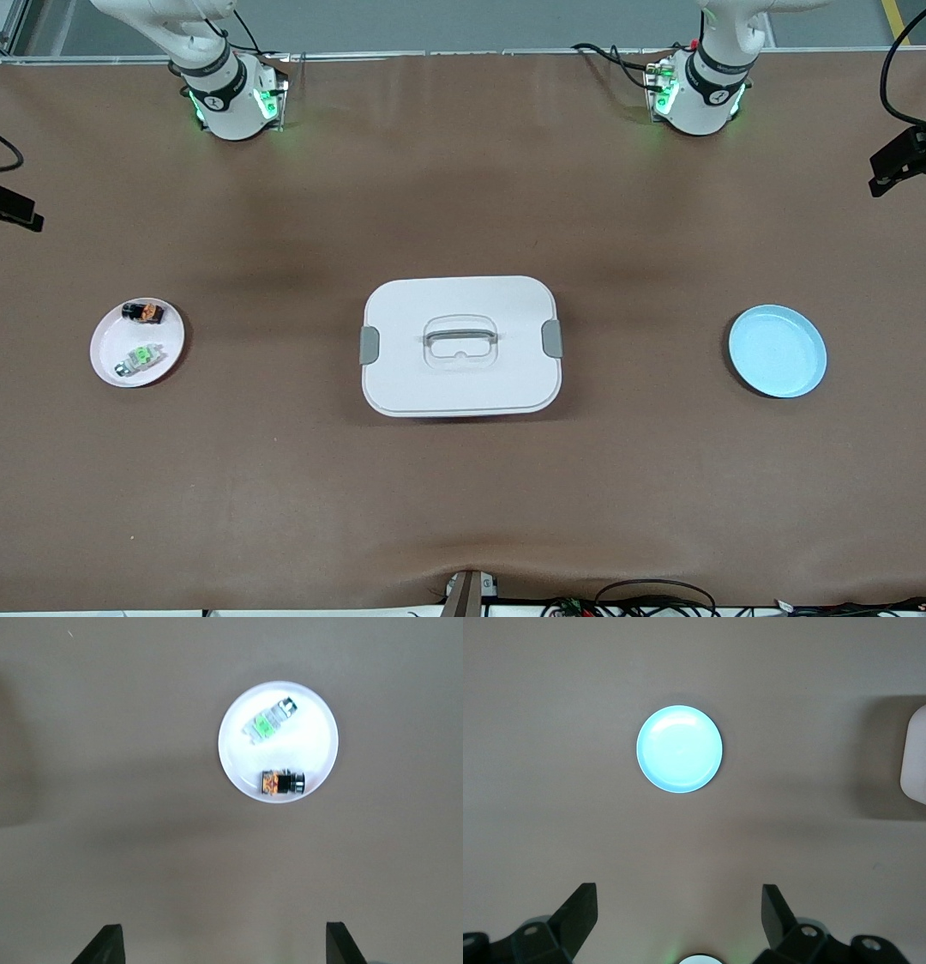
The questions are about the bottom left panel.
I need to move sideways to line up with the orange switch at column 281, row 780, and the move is 6.7cm right.
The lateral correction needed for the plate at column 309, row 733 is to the right.
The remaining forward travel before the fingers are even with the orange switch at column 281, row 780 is 37.7cm.
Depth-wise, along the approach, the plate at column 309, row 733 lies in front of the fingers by 39.0cm.
